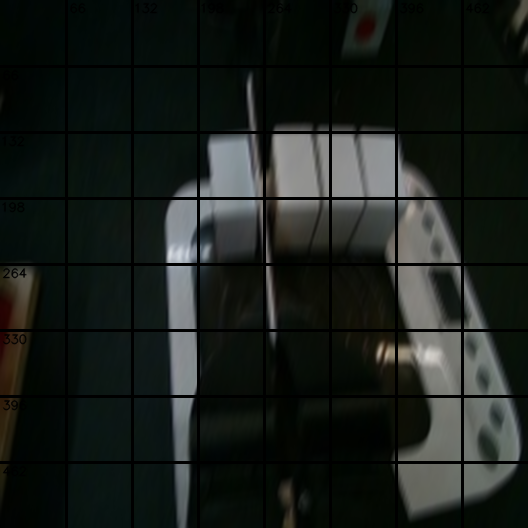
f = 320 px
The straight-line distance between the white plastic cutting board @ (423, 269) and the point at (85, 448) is 8.8 inches.
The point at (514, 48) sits 12.6 inches from the camera.
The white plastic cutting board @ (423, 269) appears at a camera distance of 8.5 inches.
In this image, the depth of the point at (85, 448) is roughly 7.1 inches.
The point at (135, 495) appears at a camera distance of 6.8 inches.
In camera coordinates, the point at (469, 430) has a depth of 7.1 inches.
